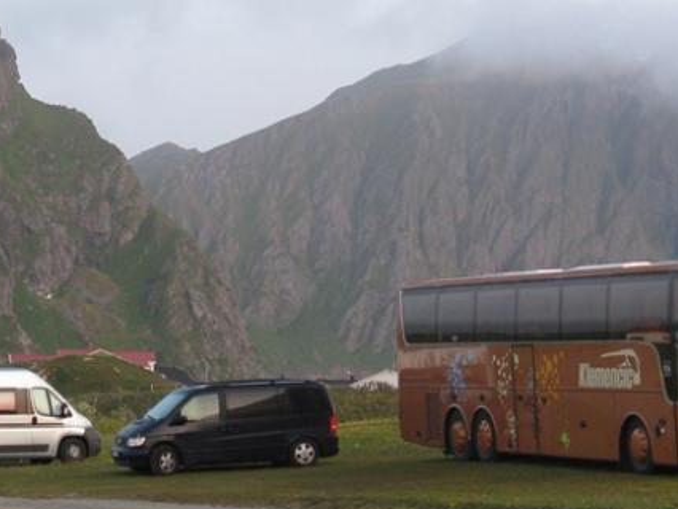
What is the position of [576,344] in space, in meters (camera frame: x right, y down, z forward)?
(4.85, 1.83, 37.24)

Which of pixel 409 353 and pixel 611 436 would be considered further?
pixel 409 353

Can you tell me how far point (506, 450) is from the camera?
40.8 meters

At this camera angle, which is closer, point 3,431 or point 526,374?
point 526,374

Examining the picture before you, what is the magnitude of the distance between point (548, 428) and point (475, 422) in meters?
3.50

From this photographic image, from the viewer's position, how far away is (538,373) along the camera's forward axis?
38831 mm

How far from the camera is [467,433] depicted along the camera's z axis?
42.3 metres

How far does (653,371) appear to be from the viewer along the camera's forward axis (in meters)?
34.7

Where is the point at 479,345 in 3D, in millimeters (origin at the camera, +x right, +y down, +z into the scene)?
(3185, 2070, 41183)

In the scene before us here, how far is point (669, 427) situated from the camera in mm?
34482

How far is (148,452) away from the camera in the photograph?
44.5 meters

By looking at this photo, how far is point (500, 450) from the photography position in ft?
135

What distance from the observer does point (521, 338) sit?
1549 inches

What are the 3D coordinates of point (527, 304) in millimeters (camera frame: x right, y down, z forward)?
(4037, 1068, 38961)

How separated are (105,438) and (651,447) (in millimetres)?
32984

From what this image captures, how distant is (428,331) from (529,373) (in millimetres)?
4895

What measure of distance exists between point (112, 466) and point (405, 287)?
383 inches

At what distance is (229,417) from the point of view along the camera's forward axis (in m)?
45.2

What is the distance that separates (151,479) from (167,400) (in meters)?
2.44

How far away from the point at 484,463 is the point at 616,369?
6337 mm
